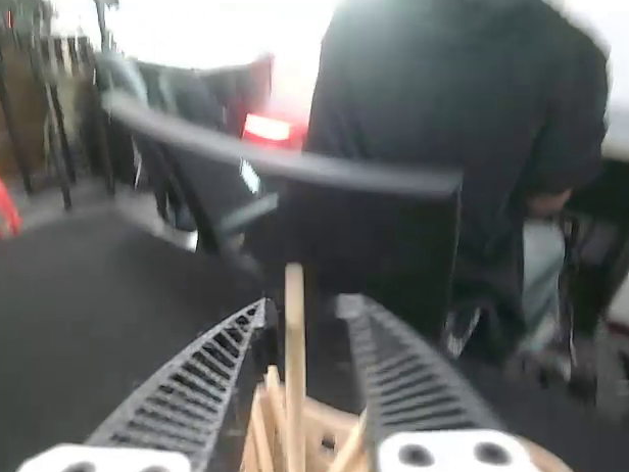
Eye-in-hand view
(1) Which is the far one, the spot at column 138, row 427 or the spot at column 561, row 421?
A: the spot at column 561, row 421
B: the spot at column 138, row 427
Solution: A
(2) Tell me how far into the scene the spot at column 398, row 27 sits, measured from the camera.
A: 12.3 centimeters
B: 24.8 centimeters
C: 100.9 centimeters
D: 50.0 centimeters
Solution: D
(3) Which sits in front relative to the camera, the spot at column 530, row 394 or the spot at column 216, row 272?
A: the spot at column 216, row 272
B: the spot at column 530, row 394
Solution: B
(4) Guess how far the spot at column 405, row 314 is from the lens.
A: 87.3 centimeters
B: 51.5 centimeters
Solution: B
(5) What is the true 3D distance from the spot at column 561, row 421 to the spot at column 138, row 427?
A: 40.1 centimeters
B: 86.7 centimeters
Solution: A
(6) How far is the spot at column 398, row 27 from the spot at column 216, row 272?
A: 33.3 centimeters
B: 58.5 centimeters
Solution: A
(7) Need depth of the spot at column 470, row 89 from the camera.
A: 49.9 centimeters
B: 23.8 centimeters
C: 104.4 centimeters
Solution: A
